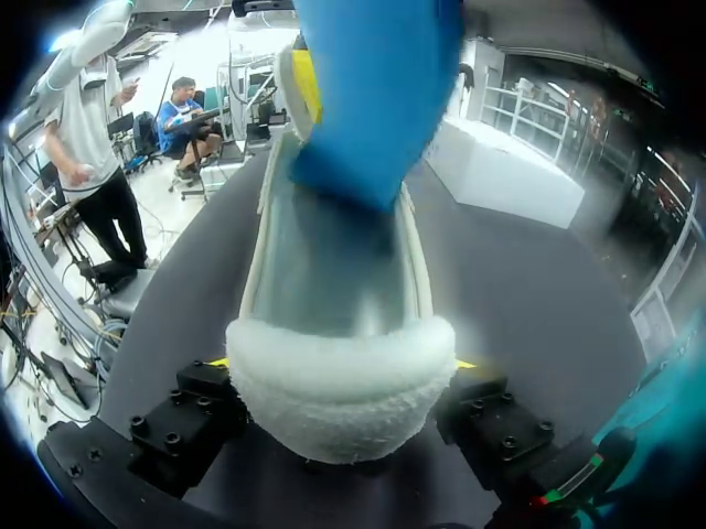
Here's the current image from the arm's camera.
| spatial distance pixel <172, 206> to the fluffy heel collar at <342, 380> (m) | 2.43 |
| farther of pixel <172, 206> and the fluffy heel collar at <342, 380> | pixel <172, 206> |
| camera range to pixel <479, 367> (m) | 0.07 |
